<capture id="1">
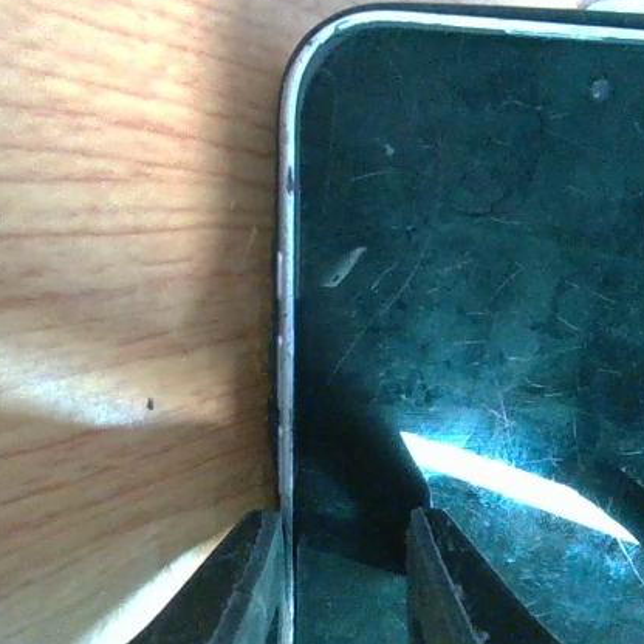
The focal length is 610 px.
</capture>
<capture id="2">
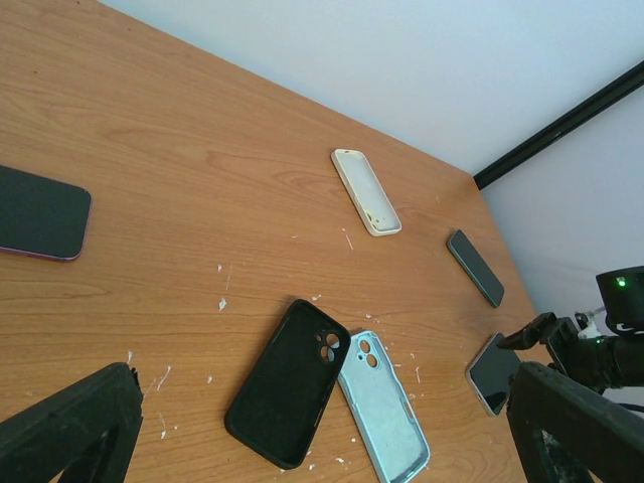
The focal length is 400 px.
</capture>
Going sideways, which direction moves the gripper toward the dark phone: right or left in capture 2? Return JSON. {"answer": "left"}
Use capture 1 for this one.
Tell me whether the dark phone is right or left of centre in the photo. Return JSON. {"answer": "right"}
